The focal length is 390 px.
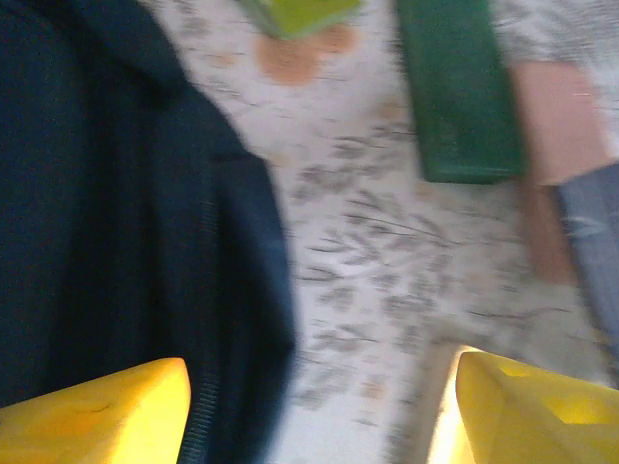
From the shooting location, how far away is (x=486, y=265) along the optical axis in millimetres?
259

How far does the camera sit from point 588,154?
0.873ft

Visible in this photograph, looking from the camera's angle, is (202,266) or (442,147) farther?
(442,147)

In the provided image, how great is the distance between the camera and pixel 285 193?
239 mm

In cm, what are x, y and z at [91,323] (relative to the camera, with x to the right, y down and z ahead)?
(-8.3, 3.5, 14.9)

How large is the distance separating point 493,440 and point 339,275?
16.0cm

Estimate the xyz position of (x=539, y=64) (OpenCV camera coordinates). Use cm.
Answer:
(16.8, -12.2, 27.9)

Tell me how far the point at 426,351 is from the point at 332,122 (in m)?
0.16

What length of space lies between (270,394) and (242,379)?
13 millimetres

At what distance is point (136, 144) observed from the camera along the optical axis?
170mm

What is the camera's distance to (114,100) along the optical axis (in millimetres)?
172

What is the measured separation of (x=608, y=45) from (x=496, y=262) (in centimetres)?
25.6

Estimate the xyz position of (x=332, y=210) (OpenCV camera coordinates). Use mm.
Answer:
(14, -13, 243)

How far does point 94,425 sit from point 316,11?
0.914 feet

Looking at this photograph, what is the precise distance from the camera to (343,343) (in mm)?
223

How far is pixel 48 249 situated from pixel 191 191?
5.7 cm

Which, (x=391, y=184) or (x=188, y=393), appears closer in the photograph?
(x=188, y=393)

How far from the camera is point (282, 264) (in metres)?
0.17

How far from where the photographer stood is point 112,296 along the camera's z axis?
15.3cm

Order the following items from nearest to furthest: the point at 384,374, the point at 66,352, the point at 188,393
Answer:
the point at 188,393, the point at 66,352, the point at 384,374

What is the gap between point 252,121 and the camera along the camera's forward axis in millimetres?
247

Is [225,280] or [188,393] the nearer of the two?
[188,393]

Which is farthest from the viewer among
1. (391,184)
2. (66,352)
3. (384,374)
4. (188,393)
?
(391,184)
